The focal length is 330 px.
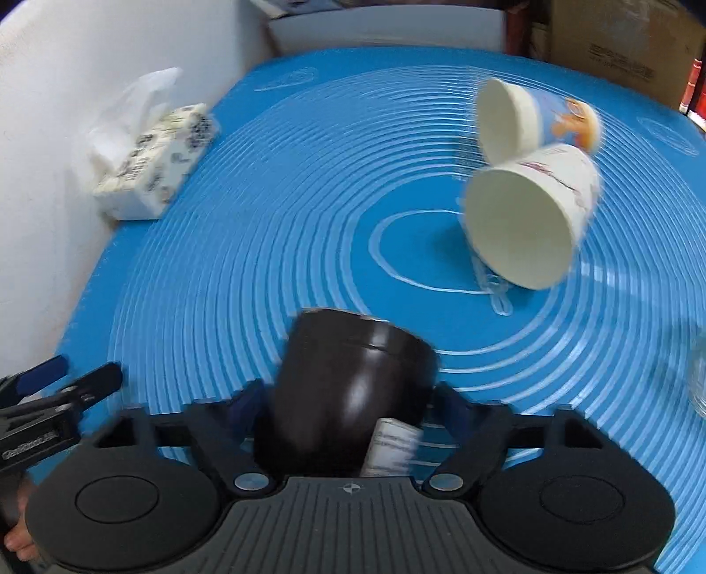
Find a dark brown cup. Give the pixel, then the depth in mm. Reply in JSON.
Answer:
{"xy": [353, 380], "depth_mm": 106}

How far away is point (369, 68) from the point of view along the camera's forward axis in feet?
1.116

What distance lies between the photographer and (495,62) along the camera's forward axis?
0.311 meters

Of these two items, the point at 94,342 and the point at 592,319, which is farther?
the point at 94,342

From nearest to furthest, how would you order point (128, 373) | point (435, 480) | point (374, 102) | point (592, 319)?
point (435, 480)
point (592, 319)
point (128, 373)
point (374, 102)

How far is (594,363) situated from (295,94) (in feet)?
1.352

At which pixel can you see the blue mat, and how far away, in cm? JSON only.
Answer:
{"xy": [265, 221], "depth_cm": 25.2}

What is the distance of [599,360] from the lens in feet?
0.520

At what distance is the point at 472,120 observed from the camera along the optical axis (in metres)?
0.262

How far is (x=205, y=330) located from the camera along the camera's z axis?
0.220 metres

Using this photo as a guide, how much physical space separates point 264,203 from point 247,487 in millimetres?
247

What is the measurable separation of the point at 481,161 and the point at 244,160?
0.225 metres

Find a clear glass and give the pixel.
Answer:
(700, 380)

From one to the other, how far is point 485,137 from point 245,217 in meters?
0.205

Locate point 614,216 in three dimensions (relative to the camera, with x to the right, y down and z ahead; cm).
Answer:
(20.7, -7.5, 19.3)

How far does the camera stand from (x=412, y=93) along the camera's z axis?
296mm

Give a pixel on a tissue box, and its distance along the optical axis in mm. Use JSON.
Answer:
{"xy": [150, 164], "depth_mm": 247}

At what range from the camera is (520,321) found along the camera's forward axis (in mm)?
180

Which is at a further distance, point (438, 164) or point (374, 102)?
point (374, 102)

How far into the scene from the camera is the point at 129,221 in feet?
0.994

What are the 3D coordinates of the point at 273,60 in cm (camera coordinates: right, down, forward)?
(-13.4, -41.7, 42.2)
